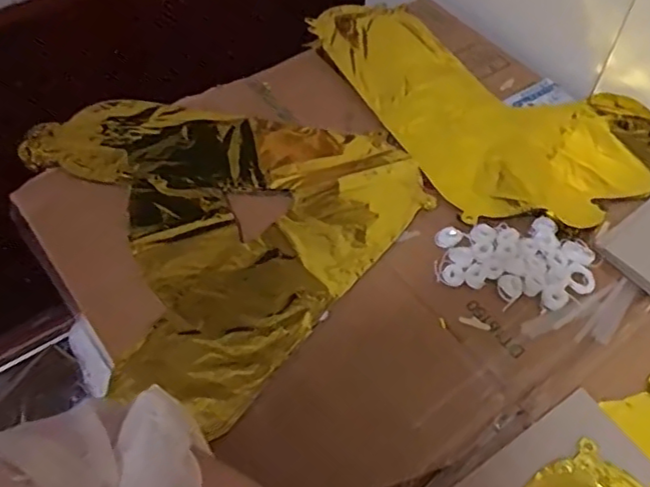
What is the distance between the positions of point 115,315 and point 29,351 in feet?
0.67

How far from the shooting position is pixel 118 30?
3.021ft

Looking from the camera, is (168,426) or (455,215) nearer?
(168,426)

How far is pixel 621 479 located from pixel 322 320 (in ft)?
0.86

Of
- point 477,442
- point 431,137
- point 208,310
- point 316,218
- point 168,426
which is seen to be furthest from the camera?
point 431,137

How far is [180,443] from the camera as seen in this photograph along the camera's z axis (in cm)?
39.8

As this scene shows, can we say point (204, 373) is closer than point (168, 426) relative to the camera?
No

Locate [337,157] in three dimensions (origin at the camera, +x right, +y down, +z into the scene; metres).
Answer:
(0.013, -0.090, 0.650)

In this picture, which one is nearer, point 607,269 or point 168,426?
point 168,426

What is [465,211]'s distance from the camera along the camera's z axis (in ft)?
2.00

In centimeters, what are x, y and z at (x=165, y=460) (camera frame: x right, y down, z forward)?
(-9.9, 13.5, 38.8)

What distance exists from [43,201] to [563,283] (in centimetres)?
51.6

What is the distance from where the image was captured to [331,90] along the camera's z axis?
2.376ft

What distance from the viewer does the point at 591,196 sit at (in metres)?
0.63

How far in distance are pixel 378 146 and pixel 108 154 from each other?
285mm

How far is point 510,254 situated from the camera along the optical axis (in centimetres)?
58.3

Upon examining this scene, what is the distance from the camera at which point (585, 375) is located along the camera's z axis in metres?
0.52

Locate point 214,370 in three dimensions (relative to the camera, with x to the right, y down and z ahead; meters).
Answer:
(-0.092, 0.106, 0.522)

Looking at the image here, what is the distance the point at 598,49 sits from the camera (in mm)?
681

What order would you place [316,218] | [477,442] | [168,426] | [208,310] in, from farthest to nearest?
[316,218] → [208,310] → [477,442] → [168,426]

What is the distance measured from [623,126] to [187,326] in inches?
19.99

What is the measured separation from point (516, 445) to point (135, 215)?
40.9cm

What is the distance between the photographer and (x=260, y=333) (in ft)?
1.77
